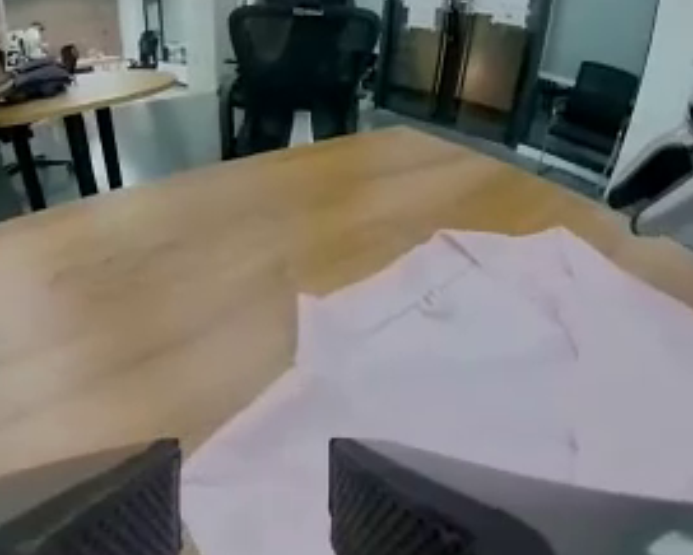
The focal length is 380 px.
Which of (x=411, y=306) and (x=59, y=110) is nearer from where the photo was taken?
(x=411, y=306)

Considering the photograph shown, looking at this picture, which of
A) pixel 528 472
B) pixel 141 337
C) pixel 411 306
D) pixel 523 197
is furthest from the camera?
pixel 523 197

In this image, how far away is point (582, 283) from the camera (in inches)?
14.45

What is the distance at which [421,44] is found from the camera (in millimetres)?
3754

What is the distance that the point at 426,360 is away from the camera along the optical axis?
10.57 inches

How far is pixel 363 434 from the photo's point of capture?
0.207 meters

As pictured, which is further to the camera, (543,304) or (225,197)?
(225,197)

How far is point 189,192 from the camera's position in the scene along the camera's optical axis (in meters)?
0.444

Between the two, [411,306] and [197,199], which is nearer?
[411,306]

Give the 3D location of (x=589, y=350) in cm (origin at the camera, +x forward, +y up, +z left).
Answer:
(29.6, -5.7, -19.5)

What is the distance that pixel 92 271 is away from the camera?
0.296m

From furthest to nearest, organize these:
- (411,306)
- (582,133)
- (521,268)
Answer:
(582,133)
(521,268)
(411,306)

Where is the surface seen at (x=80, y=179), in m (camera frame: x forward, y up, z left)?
(1.217, 0.382, 1.008)

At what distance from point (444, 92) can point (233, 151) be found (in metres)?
3.084

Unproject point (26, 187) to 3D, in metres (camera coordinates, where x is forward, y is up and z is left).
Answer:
(1.312, 0.407, 1.409)

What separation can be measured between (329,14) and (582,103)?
106.92 inches

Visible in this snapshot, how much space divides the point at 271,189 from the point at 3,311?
0.332 m

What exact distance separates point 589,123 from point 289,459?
3.639 metres

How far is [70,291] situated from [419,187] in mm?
448

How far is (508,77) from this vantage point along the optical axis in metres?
3.374

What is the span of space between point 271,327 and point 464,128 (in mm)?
4140

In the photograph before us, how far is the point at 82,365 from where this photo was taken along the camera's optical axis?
21.8cm

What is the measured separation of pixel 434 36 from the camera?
3631 mm
